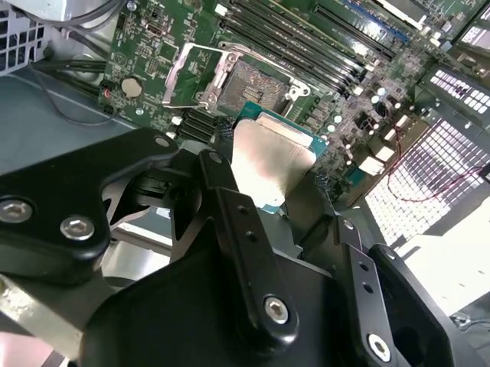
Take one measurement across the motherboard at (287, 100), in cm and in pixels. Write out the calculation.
Physical span ~ 32.7 cm
Edge pixels: (99, 100), (411, 100)
Span in pixels = 411 - 99 = 312 px
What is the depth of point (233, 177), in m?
0.105
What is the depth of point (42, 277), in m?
0.058
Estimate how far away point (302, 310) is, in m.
0.074
